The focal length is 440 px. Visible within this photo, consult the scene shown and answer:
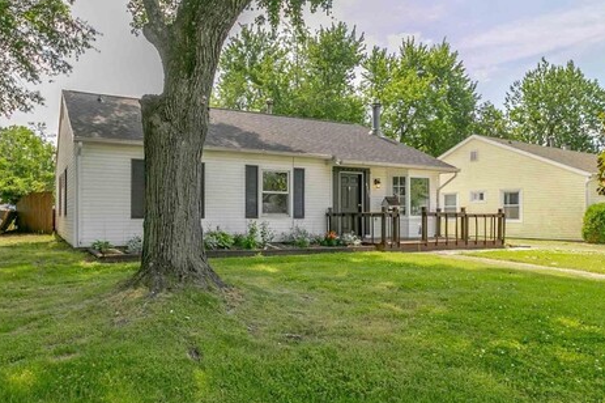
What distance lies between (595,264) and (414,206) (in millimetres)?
6058

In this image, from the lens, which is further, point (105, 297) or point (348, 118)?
point (348, 118)

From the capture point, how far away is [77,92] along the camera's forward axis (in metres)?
13.1

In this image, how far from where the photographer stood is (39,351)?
3.35 metres

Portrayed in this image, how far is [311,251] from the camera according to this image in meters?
11.2

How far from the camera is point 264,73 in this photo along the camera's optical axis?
100 feet

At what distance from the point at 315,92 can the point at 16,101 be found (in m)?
18.2

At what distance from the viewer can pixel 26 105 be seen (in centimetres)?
1484

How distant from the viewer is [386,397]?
9.36 feet

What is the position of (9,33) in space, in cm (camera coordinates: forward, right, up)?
(1315, -893, 512)

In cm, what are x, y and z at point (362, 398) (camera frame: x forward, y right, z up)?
(283, 39, -127)

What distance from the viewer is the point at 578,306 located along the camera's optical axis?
204 inches

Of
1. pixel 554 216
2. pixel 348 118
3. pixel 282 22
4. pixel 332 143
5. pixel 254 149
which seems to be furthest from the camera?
pixel 348 118

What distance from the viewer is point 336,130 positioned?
1621cm

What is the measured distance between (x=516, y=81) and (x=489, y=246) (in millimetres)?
31925

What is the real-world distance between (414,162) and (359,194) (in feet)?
7.20

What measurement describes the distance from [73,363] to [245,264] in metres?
5.28

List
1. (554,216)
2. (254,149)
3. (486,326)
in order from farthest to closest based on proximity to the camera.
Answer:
(554,216)
(254,149)
(486,326)

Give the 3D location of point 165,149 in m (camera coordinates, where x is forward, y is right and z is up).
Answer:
(4.66, -1.47, 0.56)

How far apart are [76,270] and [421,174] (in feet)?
36.7

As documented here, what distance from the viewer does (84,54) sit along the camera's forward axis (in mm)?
14574

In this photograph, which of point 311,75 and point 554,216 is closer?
point 554,216

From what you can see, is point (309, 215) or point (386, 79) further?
point (386, 79)
